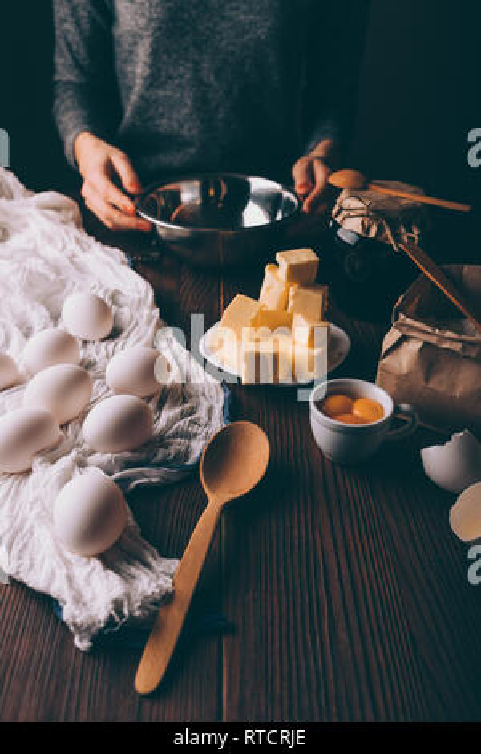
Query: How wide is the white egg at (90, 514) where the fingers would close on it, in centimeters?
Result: 4.8 centimeters
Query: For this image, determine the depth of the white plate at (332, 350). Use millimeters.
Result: 563 millimeters
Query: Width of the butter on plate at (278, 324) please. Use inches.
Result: 5.0 inches
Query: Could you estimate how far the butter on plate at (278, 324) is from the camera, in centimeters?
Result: 55.1 centimeters
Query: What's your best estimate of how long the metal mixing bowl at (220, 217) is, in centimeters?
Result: 18.1 centimeters
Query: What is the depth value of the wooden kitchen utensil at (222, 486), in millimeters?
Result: 448 millimeters
